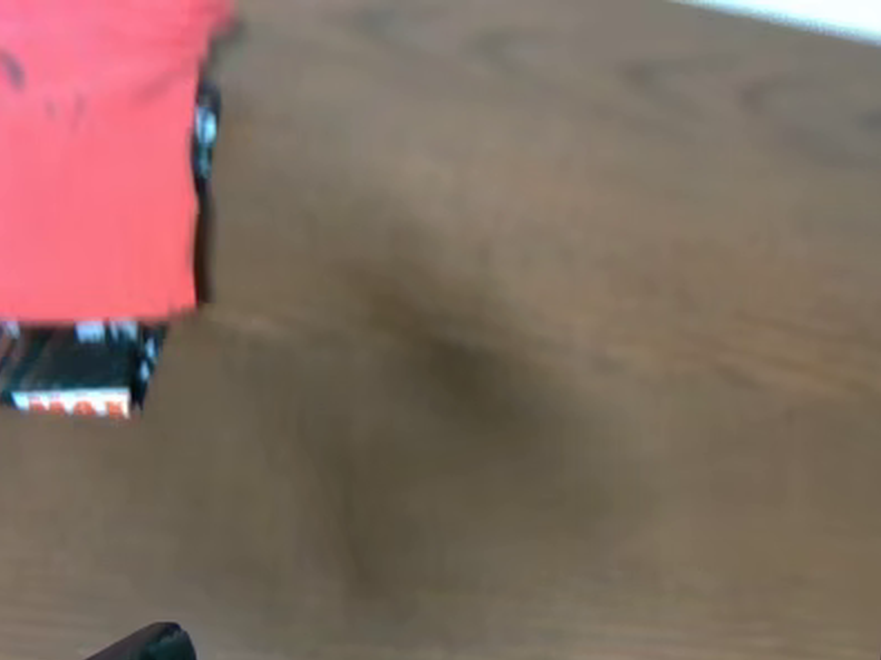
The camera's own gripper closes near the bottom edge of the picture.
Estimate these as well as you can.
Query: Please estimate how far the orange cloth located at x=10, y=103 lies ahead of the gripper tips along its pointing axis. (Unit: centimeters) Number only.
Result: 29.7
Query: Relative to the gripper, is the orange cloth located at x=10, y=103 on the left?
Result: Yep.
